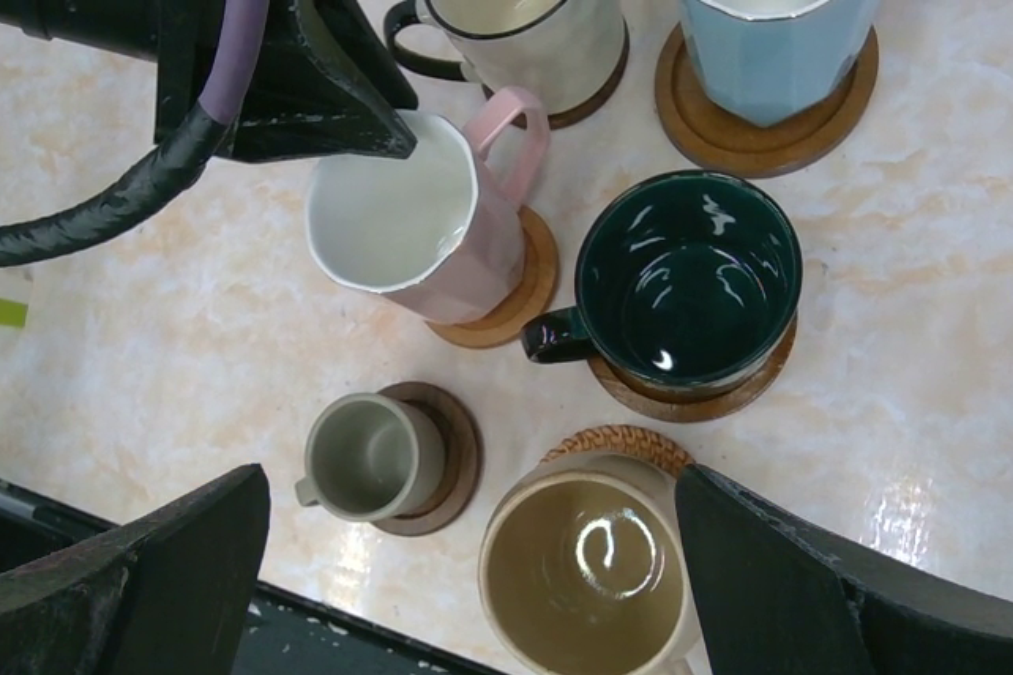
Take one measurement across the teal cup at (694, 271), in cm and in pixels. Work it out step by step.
Actual span ≈ 9.2 cm
Opposite edges: (623, 379), (751, 185)
Apparent span = √((751 − 623)² + (379 − 185)²) = 232 px
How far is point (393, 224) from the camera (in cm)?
32.4
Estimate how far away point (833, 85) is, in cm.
31.0
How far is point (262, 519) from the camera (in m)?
0.141
